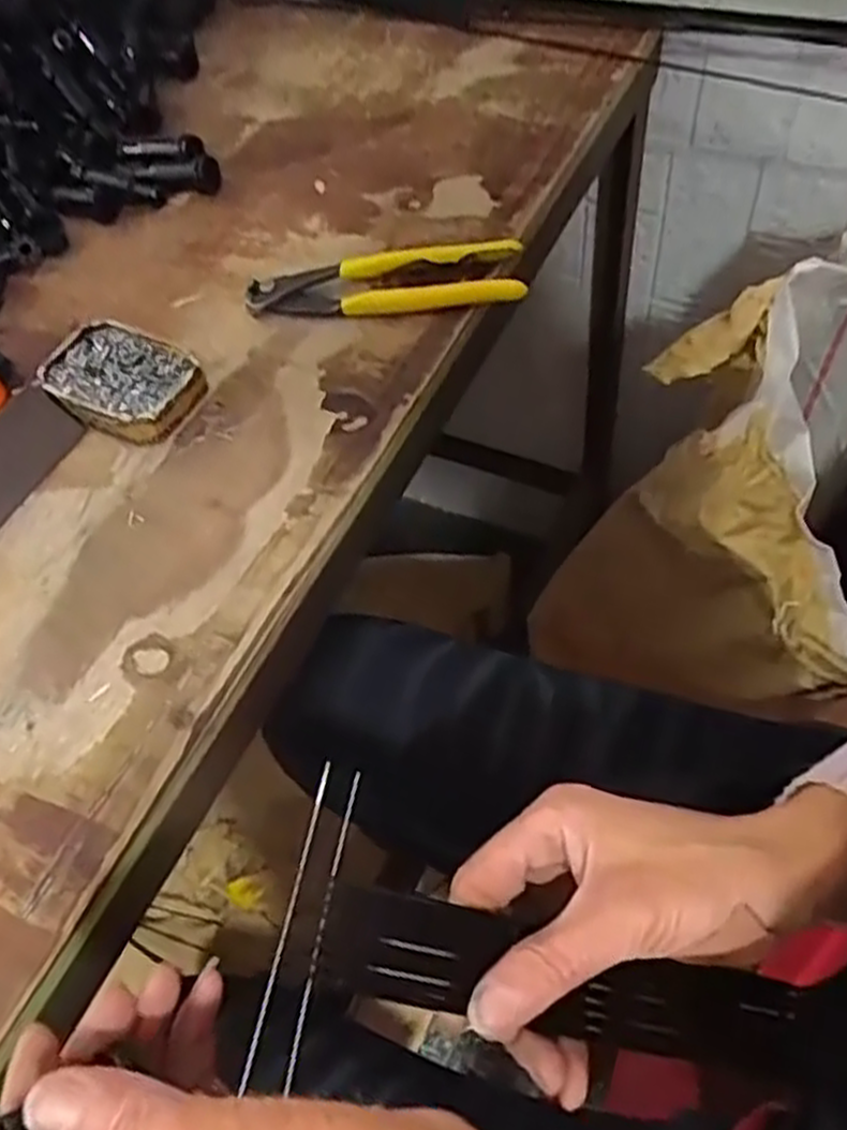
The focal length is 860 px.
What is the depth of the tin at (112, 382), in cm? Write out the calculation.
Edge pixels: (51, 353), (192, 409)
Physical size parallel to the image plane ≈ 8.6 cm
Size in pixels = √((192 - 51)² + (409 - 353)²) = 152 px
Distance = focal length × physical size / size in pixels = 860 × 8.6 / 152 = 48.7 cm
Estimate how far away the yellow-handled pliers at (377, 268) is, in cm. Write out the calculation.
Edge pixels: (246, 307), (523, 283)
Physical size parallel to the image plane ≈ 16.5 cm
Size in pixels = √((523 - 246)² + (307 - 283)²) = 278 px
Distance = focal length × physical size / size in pixels = 860 × 16.5 / 278 = 51.0 cm
